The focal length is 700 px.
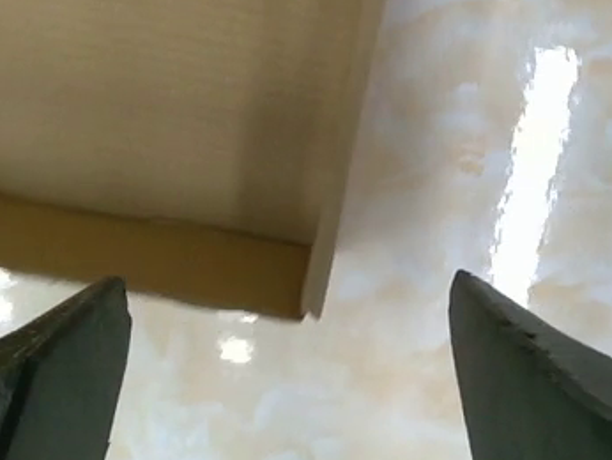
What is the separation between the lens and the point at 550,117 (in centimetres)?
20.5

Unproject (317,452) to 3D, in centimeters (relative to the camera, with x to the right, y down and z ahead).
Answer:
(0.4, 7.7, 24.5)

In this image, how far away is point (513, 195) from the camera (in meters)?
0.213

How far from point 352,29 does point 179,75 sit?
0.055 metres

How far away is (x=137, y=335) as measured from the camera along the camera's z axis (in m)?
0.239

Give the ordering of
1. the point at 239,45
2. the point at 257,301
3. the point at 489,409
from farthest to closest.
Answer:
the point at 239,45 > the point at 257,301 > the point at 489,409

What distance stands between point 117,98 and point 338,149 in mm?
71

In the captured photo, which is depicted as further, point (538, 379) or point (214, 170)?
point (214, 170)

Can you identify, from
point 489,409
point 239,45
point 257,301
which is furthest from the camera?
point 239,45

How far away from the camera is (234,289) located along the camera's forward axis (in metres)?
0.193

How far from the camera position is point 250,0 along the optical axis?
0.204 m

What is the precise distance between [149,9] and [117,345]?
4.48 inches

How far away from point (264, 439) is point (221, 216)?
8.1cm

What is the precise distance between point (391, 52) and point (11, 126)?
0.124m

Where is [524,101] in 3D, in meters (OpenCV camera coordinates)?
(0.065, -0.038, 0.205)

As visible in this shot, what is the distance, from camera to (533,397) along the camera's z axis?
0.101m

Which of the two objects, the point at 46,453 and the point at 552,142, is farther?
the point at 552,142

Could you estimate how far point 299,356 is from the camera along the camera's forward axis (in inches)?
9.26

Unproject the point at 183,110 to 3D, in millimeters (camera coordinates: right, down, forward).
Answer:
(-38, -37, 216)

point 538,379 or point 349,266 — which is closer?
point 538,379

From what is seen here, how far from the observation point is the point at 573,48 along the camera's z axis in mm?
199

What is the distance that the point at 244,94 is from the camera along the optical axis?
8.36 inches

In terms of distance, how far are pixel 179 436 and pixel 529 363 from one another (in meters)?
0.174
